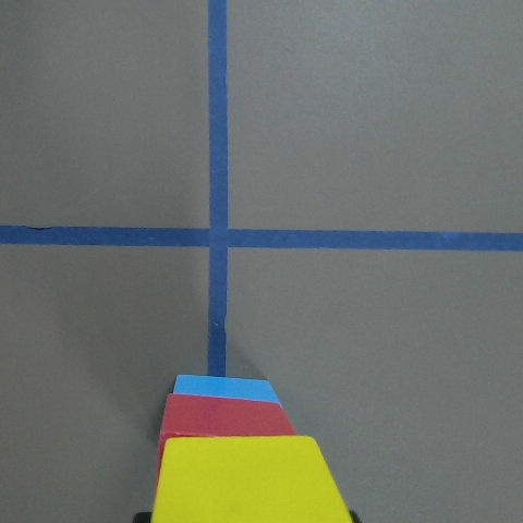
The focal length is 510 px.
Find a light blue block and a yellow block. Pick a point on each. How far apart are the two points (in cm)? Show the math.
Light blue block: at (227, 387), depth ~ 25.3 cm
Yellow block: at (243, 479), depth ~ 14.9 cm
Difference across the image ~ 0.2 cm
Depth difference = 25.3 - 14.9 = 10.4 cm
Straight-line distance = sqrt(difference across the image**2 + depth difference**2) = sqrt(0.2**2 + 10.4**2) = 10.4 cm
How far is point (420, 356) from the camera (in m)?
0.278
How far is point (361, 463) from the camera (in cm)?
27.8
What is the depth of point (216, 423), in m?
0.198
